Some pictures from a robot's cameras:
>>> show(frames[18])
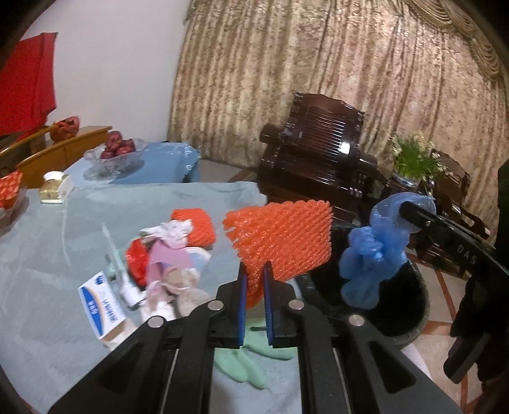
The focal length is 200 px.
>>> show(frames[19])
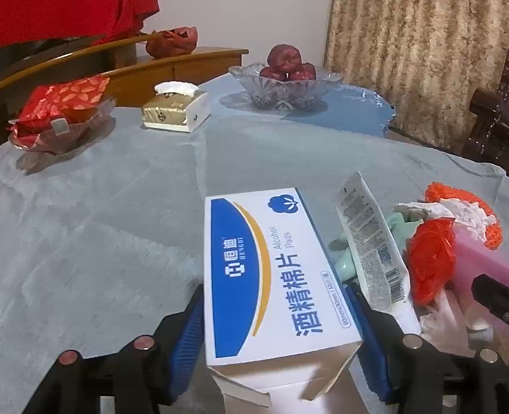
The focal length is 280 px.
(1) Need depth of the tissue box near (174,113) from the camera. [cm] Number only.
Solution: 47.0
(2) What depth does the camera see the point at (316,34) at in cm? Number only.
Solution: 201.2
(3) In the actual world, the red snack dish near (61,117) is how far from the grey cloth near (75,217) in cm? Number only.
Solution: 21.9
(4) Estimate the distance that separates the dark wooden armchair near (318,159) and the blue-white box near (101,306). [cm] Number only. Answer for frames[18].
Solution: 179.9
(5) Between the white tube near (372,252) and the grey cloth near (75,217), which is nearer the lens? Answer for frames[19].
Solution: white tube
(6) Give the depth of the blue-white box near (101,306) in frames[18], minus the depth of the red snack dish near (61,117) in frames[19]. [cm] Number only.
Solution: -20.0
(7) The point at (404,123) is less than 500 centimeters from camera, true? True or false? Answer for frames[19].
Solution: True
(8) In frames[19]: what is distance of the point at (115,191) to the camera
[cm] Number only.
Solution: 33.0
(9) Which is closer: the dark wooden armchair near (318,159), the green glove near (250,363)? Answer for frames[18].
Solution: green glove
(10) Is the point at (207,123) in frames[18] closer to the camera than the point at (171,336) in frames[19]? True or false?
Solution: False
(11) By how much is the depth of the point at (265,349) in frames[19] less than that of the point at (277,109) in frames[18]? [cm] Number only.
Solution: 172.9
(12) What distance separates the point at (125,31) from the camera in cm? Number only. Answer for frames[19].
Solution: 86.5
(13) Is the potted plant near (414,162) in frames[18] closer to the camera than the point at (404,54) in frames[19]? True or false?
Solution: True
